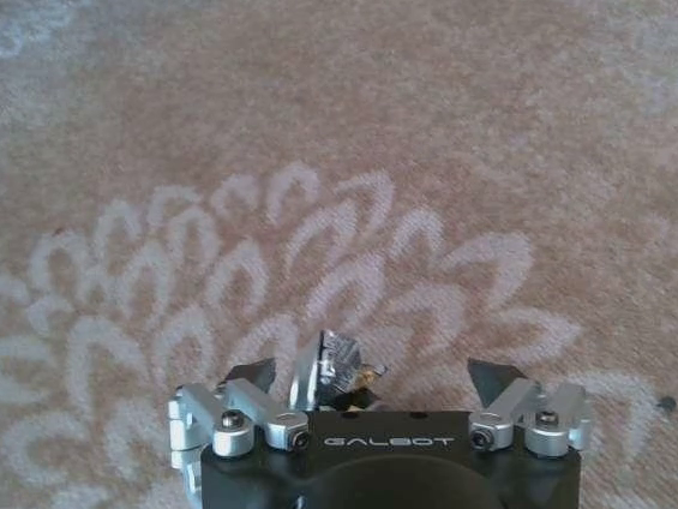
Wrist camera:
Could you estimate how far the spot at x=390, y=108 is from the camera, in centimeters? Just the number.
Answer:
35.2
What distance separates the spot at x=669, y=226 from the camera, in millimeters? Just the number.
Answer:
257
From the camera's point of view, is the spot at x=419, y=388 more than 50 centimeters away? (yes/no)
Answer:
No.
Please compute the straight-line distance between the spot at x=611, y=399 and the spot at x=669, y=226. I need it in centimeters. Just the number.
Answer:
11.2
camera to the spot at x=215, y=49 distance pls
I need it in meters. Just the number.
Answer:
0.440
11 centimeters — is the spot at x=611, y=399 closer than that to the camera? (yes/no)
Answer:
No.
